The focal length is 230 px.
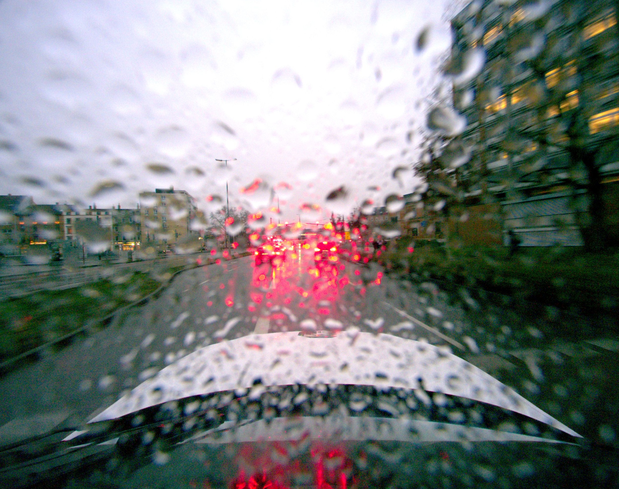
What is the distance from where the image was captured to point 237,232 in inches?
1233

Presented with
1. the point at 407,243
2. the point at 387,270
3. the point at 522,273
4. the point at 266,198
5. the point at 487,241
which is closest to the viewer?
the point at 522,273

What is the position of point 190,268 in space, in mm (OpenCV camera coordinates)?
(-8274, 1705, 15582)

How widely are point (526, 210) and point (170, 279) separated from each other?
29.8 metres

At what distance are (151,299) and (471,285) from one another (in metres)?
9.55

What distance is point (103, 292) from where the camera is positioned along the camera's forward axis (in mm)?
7835

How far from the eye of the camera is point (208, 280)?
406 inches

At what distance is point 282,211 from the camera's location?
51.0m

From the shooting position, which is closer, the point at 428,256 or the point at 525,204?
the point at 428,256

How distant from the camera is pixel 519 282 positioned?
18.8 ft

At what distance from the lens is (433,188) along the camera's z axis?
874cm

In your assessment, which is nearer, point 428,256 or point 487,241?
point 428,256

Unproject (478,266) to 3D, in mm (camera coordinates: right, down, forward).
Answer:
(5199, 720, 7313)

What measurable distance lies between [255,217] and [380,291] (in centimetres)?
4574

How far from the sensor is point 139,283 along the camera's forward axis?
31.0ft

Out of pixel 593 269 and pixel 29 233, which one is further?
pixel 29 233

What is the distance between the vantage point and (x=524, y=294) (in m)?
5.73

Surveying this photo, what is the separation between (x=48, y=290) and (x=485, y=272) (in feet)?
47.5

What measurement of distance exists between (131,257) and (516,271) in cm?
3674

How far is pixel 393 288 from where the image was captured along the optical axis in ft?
25.2

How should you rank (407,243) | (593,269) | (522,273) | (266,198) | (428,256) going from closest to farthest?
(593,269) < (522,273) < (428,256) < (407,243) < (266,198)

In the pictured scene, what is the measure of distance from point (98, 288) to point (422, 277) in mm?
12716

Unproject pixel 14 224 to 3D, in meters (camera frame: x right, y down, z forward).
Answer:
(-101.66, -6.11, 78.68)
